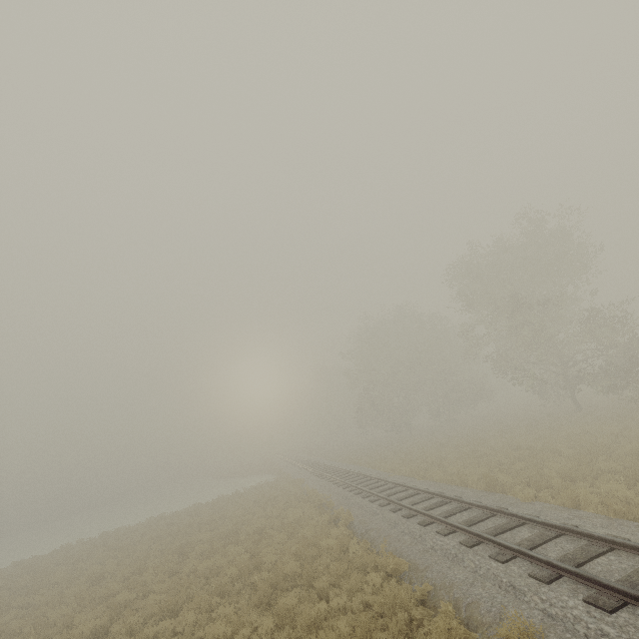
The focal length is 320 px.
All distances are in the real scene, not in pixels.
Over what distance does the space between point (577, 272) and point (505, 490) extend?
1983 centimetres

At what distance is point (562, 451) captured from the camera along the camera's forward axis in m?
16.2

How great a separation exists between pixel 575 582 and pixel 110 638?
41.8 ft

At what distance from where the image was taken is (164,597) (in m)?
11.4

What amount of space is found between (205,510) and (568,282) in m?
34.7

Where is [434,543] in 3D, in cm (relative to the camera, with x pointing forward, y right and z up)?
(968, 349, -679)

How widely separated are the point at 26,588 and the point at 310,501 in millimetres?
16348

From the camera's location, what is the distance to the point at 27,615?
1352 centimetres

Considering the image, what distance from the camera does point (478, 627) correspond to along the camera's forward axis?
625cm

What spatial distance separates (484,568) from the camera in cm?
771

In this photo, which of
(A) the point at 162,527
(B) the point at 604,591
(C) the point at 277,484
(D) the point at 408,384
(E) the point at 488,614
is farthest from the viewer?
(D) the point at 408,384

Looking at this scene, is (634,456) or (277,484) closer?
(634,456)

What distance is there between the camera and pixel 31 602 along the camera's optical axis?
15.1m

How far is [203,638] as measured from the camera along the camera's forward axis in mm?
9062

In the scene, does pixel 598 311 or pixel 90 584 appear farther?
pixel 598 311

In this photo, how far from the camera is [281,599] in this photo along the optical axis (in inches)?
366

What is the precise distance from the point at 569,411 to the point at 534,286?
11023 millimetres

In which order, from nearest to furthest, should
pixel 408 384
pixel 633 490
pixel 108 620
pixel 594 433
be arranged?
pixel 633 490 → pixel 108 620 → pixel 594 433 → pixel 408 384

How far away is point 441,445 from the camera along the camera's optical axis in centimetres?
2833

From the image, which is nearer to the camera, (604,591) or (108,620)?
(604,591)
